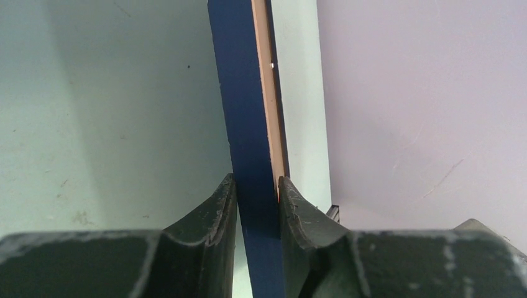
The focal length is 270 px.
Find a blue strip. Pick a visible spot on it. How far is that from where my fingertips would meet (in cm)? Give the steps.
Where the fingertips would meet: pixel (262, 182), depth: about 14.9 cm
Blue strip: pixel (229, 12), depth: about 10.9 cm
Forward = object depth - fingertip depth = 10.9 - 14.9 = -4.0 cm
Right of the fingertips: about -1.3 cm
Down from the fingertips: about -7.4 cm
Straight-line distance = sqrt(forward^2 + right^2 + down^2) = sqrt((-4.0)^2 + (-1.3)^2 + (-7.4)^2) = 8.5 cm
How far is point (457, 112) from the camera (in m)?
0.607
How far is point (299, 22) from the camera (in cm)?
54.5
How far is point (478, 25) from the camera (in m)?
0.551
